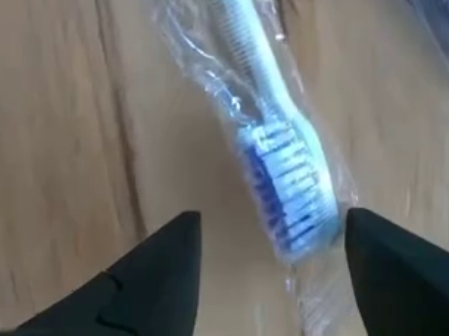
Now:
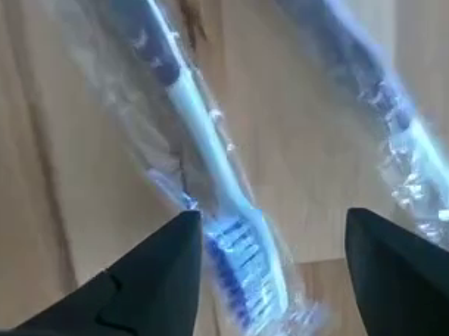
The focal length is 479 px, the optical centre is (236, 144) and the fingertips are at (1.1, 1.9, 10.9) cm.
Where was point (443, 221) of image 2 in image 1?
out of view
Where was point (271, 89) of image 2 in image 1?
[368, 63]
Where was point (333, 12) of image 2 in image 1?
out of view
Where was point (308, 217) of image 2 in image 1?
[411, 208]
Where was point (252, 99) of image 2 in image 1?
[347, 77]
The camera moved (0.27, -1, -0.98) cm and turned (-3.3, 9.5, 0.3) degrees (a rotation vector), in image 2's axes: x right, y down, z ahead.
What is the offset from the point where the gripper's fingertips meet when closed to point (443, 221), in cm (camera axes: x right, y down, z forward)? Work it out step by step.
In image 1: out of view, so can't triangulate
Estimated depth: about 12.0 cm
Right of the camera = (x - centre x) * depth / focal length = (443 - 236) * 12.0 / 479 = 5.2 cm
Down from the camera = (y - centre y) * depth / focal length = (221 - 144) * 12.0 / 479 = 1.9 cm
From the fingertips = (right, down, depth) - fingertips = (5.2, 1.9, 12.0) - (1.1, 1.9, 10.9) = (4.1, 0.0, 1.1) cm
Between the fingers? maybe
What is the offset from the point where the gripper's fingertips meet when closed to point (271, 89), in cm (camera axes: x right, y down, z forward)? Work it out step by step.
In image 1: (368, 63)
Lens distortion: small
Without the rotation = (368, 63) rotated by (3.3, -9.5, -0.3) degrees = (286, 37)
Disparity in y = 37 - 89 = -52 px
Pixels from centre = 37 - 144 = -107 px
Depth = (focal length * move down - pixels from centre * move ahead) / disparity = (479 * (-1) - (-107) * (-0.98)) / (-52) = (-479 - 104.86) / (-52) = -583.86 / (-52) = 11.2 cm
Right of the camera = (x - centre x) * depth / focal length = (271 - 236) * 11.2 / 479 = 0.8 cm
Down from the camera = (y - centre y) * depth / focal length = (89 - 144) * 11.2 / 479 = -1.3 cm
From the fingertips = (right, down, depth) - fingertips = (0.8, -1.3, 11.2) - (1.1, 1.9, 10.9) = (-0.3, -3.2, 0.3) cm
Between the fingers? no
